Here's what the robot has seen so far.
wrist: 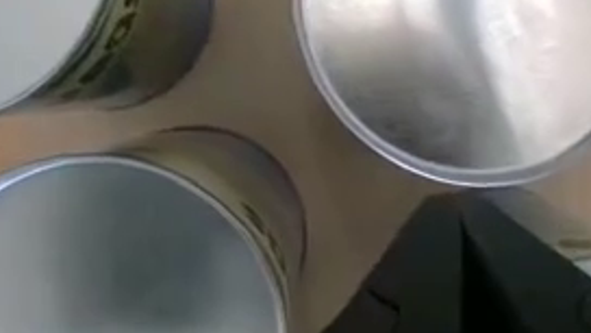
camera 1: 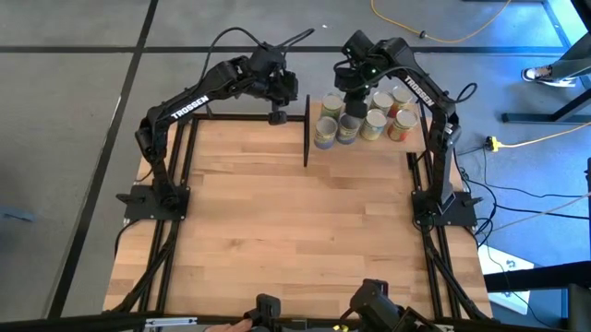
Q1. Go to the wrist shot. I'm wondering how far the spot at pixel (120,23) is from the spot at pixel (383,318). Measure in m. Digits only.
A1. 0.090

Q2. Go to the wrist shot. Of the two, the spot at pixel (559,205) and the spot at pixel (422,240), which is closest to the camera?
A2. spot at pixel (422,240)

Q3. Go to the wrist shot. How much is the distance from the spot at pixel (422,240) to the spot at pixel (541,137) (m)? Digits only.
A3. 0.048

